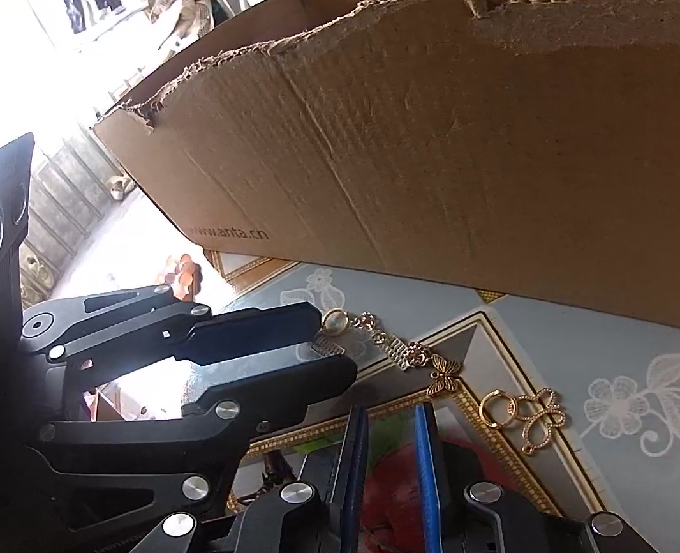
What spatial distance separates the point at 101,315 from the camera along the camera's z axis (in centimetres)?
14.3

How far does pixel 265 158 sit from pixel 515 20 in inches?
4.41

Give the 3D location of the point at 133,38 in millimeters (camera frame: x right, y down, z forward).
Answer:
(-1532, -1725, 2151)

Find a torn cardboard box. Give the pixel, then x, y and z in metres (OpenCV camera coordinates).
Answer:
(513,158), at (0.048, -0.034, 0.100)

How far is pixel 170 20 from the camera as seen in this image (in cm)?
165.5

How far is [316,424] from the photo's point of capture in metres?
0.163

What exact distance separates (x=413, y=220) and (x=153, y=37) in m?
2.364

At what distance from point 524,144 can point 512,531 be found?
0.094 m

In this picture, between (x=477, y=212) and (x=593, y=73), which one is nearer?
(x=593, y=73)

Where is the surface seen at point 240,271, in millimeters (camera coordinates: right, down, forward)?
(-65, -4, 250)

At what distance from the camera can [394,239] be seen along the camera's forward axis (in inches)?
6.47

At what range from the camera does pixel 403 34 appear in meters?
0.084

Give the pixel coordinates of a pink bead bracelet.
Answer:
[185,276]

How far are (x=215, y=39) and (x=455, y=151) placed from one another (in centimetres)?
21.0

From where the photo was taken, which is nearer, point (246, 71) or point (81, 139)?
point (246, 71)

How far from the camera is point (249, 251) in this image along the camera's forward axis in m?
0.248

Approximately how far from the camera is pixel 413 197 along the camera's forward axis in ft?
0.448

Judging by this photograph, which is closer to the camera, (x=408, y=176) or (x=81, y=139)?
(x=408, y=176)

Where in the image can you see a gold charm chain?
(399, 350)

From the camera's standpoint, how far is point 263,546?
6.0 centimetres
